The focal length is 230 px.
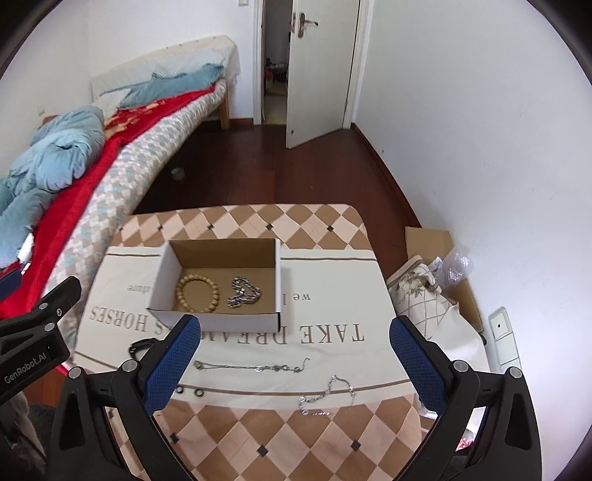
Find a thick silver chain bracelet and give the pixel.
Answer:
(244, 291)

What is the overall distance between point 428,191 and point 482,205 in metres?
0.378

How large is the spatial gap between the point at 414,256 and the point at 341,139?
4.984ft

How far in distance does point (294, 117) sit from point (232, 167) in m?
0.575

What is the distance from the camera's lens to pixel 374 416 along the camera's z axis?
0.791ft

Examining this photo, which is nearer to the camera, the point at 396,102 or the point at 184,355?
the point at 184,355

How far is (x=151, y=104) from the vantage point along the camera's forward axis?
112.9 centimetres

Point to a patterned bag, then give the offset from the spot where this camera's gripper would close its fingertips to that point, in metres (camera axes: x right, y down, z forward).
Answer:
(421,299), offset (0.401, 0.116, 0.500)

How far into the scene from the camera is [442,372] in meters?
0.061

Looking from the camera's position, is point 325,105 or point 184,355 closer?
point 184,355

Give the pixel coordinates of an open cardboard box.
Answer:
(275, 274)

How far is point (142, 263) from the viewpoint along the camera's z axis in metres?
0.377

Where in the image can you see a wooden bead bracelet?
[198,291]

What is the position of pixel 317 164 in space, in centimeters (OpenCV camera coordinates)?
(15.8, -60.3, 149.6)

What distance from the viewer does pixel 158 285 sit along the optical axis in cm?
28.7

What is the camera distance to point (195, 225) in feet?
1.465

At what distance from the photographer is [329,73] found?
138.6 centimetres

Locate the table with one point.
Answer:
[236,449]

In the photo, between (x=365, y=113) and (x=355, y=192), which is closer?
(x=355, y=192)

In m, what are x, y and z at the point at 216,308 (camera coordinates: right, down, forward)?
(-0.121, 0.089, 0.335)

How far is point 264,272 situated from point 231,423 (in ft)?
0.806

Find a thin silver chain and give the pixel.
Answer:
(257,368)

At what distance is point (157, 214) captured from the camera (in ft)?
1.516
